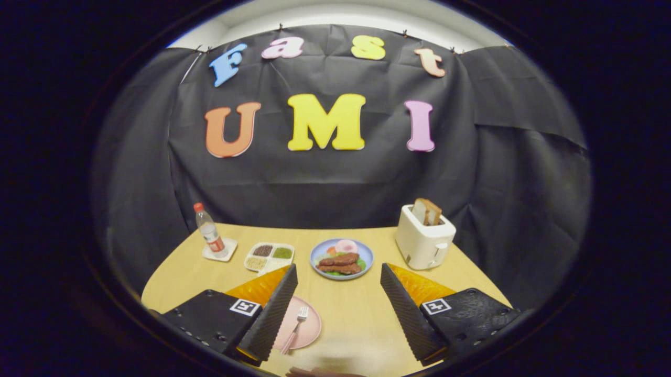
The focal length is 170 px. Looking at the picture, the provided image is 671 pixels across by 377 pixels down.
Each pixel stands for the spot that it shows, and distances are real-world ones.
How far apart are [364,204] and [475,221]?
66.8 cm

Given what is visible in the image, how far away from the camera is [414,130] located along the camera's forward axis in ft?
2.29

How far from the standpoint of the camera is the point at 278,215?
31.16 inches

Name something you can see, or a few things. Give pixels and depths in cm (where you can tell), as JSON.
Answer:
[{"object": "sectioned tray", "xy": [268, 256], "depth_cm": 49.5}, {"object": "worktop", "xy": [356, 319]}, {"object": "coaster", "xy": [230, 248], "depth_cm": 50.6}, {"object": "pink plate", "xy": [307, 330]}]

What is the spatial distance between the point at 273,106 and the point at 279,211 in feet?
1.89

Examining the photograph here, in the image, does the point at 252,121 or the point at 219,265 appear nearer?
the point at 219,265

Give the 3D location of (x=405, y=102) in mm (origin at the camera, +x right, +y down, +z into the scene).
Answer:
(310, -487, 652)

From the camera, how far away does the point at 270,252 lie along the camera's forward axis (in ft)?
1.71

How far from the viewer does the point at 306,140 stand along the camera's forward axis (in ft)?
2.27

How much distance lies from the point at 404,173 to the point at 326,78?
0.64 m

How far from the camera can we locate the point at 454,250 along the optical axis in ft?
1.68

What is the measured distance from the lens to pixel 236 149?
66.9 cm

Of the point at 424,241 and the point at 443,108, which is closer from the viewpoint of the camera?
the point at 424,241

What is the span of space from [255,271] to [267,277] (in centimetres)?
44.4

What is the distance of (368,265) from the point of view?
0.48 m

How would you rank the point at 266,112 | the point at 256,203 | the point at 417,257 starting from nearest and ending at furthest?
the point at 417,257 → the point at 266,112 → the point at 256,203

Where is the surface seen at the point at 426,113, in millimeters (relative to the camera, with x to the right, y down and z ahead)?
(428, -447, 667)

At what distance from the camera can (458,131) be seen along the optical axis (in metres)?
0.67
